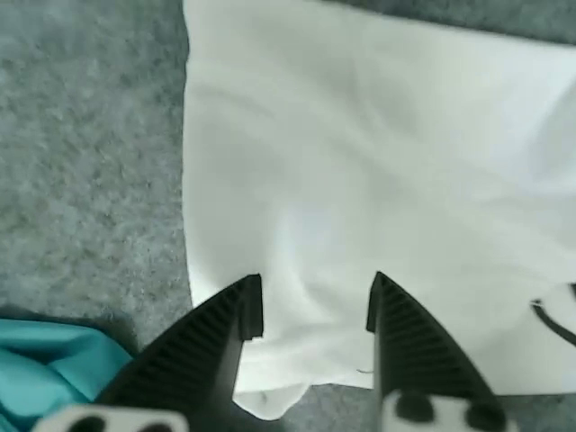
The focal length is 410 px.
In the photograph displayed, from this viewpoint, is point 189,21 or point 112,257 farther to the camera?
point 112,257

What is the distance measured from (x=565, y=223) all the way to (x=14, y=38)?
219 millimetres

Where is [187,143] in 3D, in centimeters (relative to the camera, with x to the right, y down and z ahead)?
(-3.8, -2.8, 15.4)

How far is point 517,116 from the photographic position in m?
0.150

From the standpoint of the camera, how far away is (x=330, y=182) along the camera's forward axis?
158mm

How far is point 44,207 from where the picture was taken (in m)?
0.162

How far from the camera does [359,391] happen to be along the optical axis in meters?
0.194

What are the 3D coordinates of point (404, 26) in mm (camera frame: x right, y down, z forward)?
(41, -66, 140)

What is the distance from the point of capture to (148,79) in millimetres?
147

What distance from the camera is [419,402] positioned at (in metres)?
0.075

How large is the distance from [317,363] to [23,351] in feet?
0.411

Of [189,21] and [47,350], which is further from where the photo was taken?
[47,350]

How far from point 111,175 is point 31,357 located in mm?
86

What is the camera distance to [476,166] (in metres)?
0.156

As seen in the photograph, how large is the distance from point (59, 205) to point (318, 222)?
103 mm

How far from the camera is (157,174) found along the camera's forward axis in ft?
0.519

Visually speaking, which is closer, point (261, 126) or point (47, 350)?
point (261, 126)

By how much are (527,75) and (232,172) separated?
0.370 ft

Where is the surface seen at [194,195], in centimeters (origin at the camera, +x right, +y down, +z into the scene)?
(-3.6, -0.8, 16.1)

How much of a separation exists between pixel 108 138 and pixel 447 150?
128mm

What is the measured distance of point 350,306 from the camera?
0.175 m
